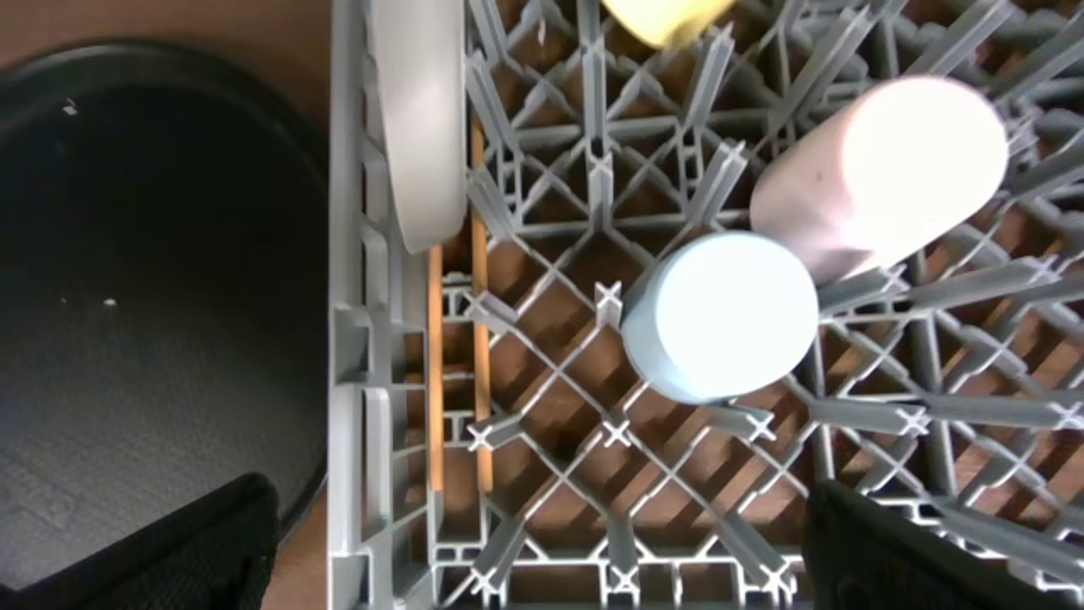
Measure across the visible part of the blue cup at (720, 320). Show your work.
Physical size ≈ 5.7 cm
Opposite edges: (683, 245), (756, 391)
Size in the image = sqrt((756 - 683)^2 + (391 - 245)^2) = 163 px
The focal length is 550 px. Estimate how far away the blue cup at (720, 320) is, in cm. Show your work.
Depth = focal length * physical size / size in the image = 550 * 5.7 / 163 = 19.2 cm
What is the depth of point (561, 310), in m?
0.309
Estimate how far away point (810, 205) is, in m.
0.223
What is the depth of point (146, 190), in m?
0.349
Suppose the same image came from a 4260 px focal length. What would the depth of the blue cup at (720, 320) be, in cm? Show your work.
Depth = focal length * physical size / size in the image = 4260 * 5.7 / 163 = 149.0 cm
